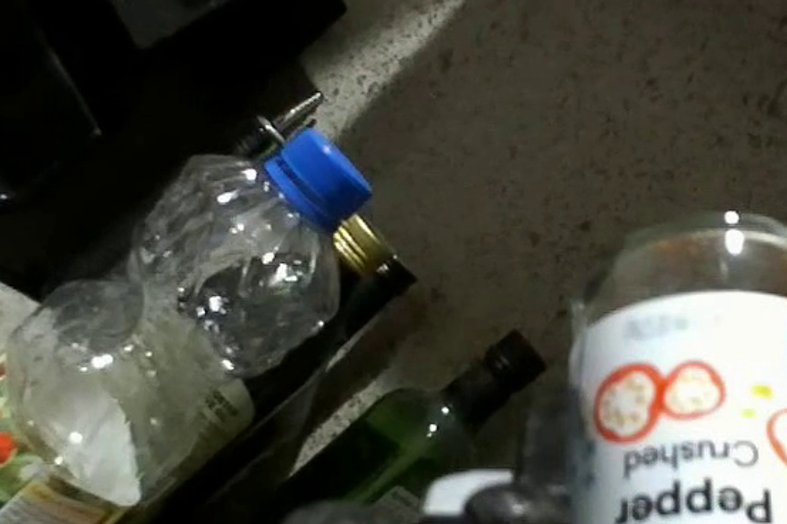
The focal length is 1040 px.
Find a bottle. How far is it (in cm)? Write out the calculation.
Position in the image: (57, 437)
Edge pixels: (23, 323), (171, 481)
Apparent span = sqrt((171 - 23)^2 + (481 - 323)^2) = 216 px
True span ≈ 9.4 cm
Depth = focal length * true span / apparent span = 1040 * 9.4 / 216 = 45.3 cm
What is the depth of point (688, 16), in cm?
75.6
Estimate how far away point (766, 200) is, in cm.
68.4
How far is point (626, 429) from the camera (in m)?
0.15
